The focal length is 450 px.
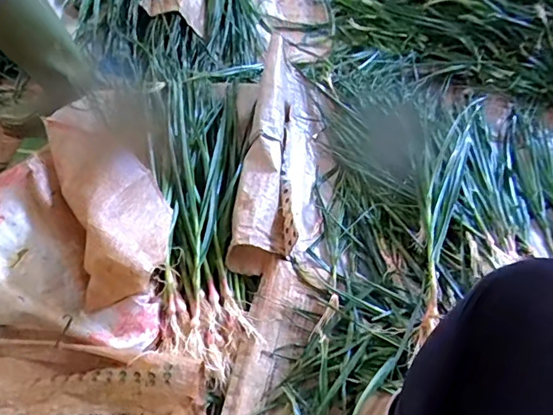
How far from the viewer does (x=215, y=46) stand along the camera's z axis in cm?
119.3

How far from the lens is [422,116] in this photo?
1031 mm

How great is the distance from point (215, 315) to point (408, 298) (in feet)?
1.05

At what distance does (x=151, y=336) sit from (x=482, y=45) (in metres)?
1.20

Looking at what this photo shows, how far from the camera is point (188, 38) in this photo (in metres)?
1.14

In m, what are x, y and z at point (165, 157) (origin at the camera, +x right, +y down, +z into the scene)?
(-0.207, -0.093, 0.852)

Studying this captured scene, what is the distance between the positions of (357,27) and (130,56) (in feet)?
2.21

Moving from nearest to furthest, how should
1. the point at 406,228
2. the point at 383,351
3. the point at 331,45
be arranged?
the point at 383,351 → the point at 406,228 → the point at 331,45

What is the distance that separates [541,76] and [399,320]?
3.244 feet

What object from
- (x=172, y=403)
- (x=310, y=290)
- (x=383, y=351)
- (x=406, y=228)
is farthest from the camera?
(x=406, y=228)

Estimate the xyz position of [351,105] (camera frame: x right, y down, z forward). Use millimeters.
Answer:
(177, -239, 1076)

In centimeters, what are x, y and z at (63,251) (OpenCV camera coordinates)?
(-32.3, 6.7, 68.8)

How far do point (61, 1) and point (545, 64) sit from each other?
1.31m

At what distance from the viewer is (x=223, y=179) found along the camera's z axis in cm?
86.9

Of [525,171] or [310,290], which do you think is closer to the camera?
[310,290]

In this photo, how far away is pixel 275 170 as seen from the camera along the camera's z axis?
846 mm

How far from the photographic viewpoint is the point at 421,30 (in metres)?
1.31

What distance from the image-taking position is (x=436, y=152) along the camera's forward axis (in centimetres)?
94.7

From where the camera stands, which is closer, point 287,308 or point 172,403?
point 172,403

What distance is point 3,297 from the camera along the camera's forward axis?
0.64 metres

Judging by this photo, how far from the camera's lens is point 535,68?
131.1cm

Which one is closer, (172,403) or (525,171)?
(172,403)

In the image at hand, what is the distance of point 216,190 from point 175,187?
0.250ft
